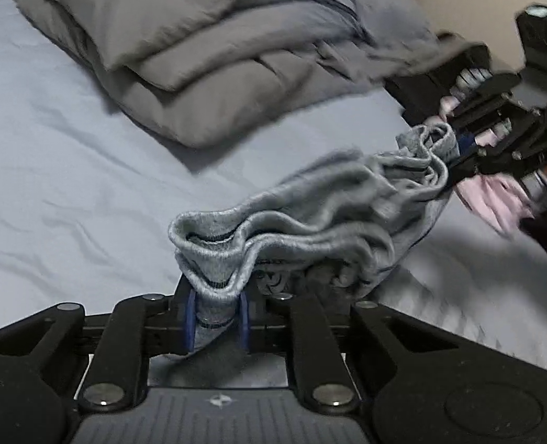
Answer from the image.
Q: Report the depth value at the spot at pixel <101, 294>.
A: 11.5 inches
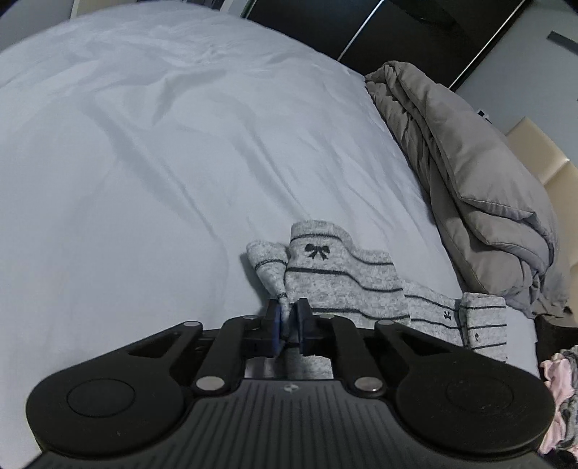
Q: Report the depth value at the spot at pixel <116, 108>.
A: 8.1 inches
